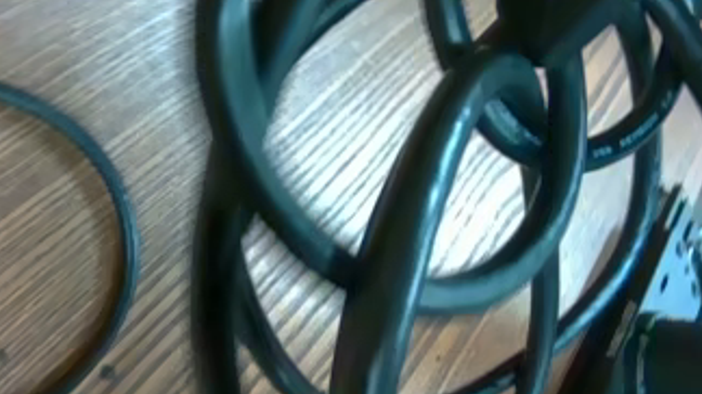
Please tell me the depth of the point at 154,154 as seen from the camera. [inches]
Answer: approx. 9.2 inches
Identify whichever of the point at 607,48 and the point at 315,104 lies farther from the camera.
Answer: the point at 607,48
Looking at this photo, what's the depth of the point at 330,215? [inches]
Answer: approx. 11.3 inches
